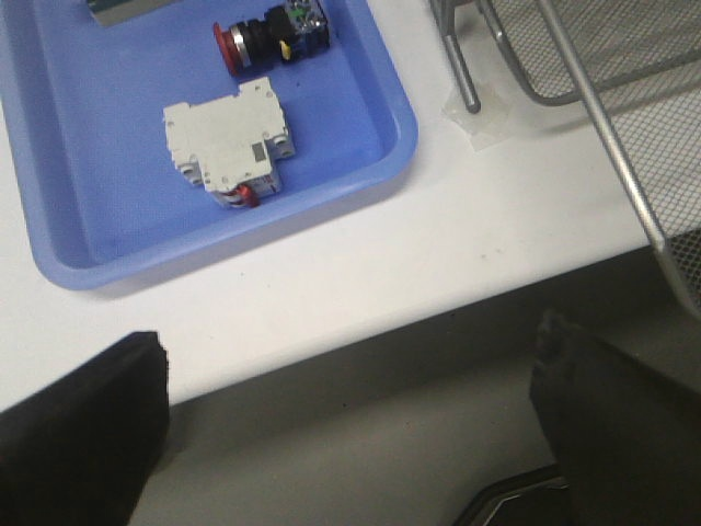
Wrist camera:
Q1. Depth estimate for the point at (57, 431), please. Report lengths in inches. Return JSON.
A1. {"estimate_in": 2.6}

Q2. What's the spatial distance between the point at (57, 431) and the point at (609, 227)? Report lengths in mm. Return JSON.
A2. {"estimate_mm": 353}

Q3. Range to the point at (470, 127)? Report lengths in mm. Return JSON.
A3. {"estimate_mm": 382}

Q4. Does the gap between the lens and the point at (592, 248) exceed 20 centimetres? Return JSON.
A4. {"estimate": true}

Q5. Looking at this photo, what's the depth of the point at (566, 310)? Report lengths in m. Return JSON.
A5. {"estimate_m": 1.059}

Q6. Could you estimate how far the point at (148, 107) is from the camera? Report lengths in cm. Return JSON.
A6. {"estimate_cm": 39.9}

